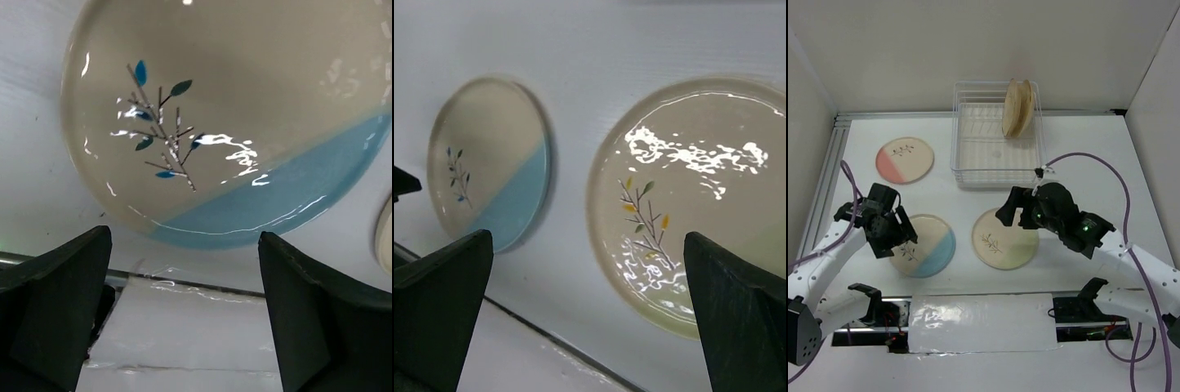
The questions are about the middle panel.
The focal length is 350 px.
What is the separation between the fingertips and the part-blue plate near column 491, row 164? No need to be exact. 30 cm
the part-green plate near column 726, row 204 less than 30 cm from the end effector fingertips yep
